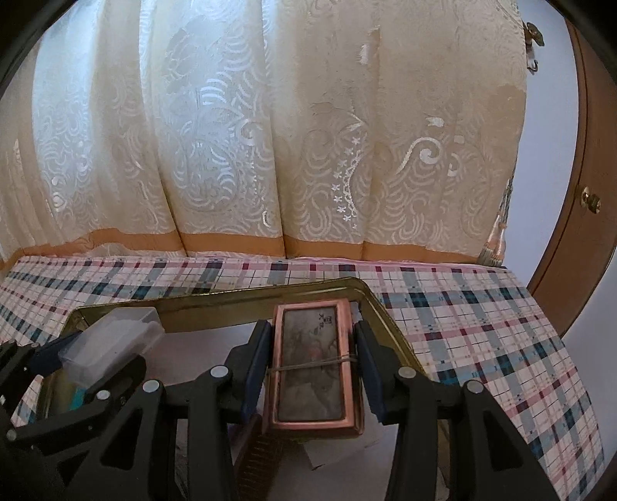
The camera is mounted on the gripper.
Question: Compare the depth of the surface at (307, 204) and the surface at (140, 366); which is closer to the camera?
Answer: The surface at (140, 366)

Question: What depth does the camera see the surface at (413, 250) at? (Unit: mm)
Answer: 303 mm

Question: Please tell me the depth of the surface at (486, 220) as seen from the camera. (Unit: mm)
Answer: 269 mm

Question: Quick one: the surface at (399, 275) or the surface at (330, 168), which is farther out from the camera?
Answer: The surface at (399, 275)

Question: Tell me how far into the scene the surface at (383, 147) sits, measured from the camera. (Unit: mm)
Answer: 217 mm

